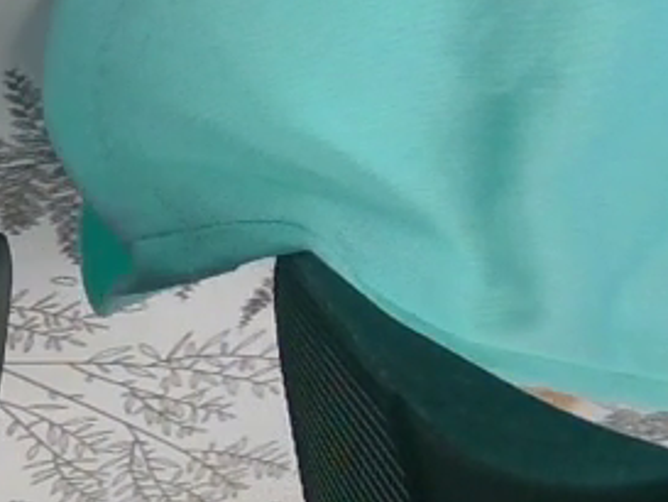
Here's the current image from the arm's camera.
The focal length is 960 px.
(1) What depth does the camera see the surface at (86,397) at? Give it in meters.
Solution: That's 0.21 m.
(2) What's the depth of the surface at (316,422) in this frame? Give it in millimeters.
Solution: The surface at (316,422) sits about 113 mm away.
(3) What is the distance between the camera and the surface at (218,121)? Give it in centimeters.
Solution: Looks like 16 cm.
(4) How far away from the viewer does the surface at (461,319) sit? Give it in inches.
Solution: It's about 8 in away.
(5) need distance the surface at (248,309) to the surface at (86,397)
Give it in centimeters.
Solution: It's about 4 cm.
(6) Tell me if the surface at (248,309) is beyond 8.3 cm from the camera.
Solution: yes
